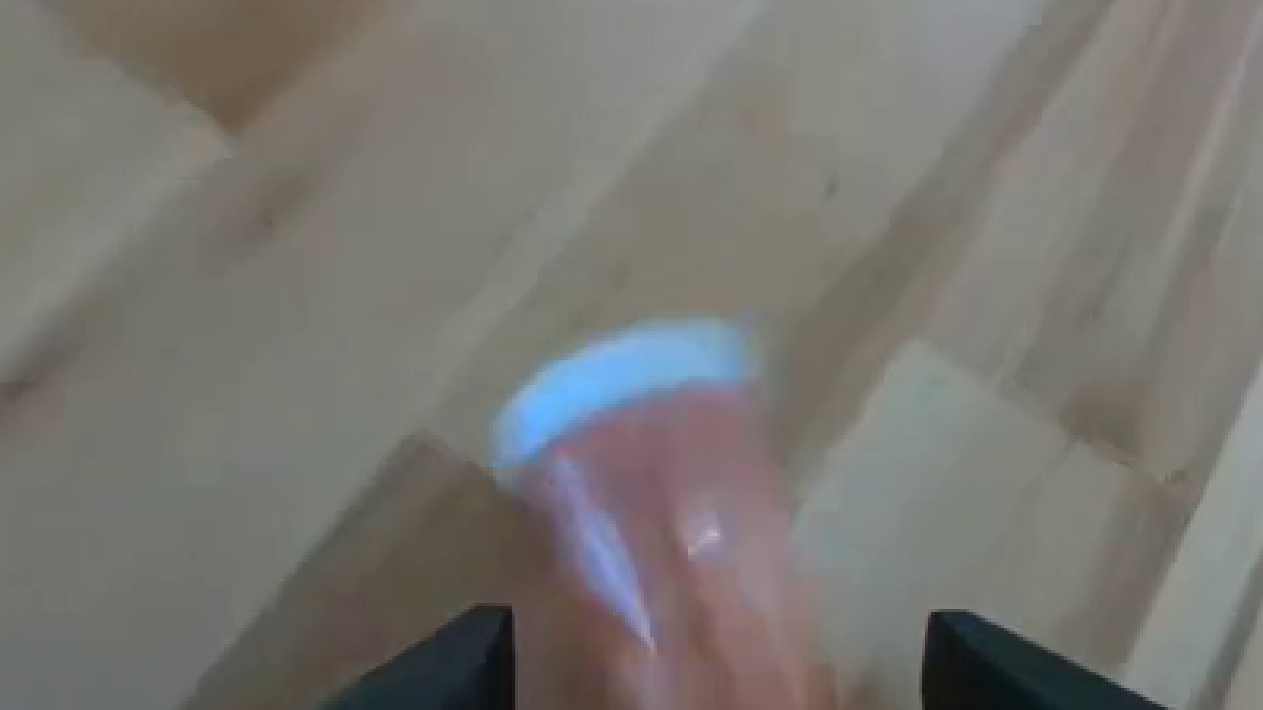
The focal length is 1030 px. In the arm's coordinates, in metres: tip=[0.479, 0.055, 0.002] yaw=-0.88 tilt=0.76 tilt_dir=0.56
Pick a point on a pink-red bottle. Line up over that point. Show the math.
Pink-red bottle: pixel (702, 692)
Where the gripper would land: (736, 663)
Error right in the image ≈ -0.004 m
Error up in the image ≈ -0.003 m
Image right, in the arm's axes = (cos(yaw), sin(yaw)) = (cos(-0.88), sin(-0.88)) = (0.637, -0.771)
Image up, in the arm's axes = (-sin(yaw), cos(yaw)) = (0.771, 0.637)
Move = error right × image right + error up × image up = -0.004 × (0.637, -0.771) + (-0.003) × (0.771, 0.637) = (-0.005, 0.001) m
New position = tip + move = (0.479, 0.055) + (-0.005, 0.001) = (0.474, 0.056) m
Distance to move = √((-0.005)² + 0.001²) = 0.005 m
Already lined up (within 0.02 m)? 0.005 < 0.02, so yes
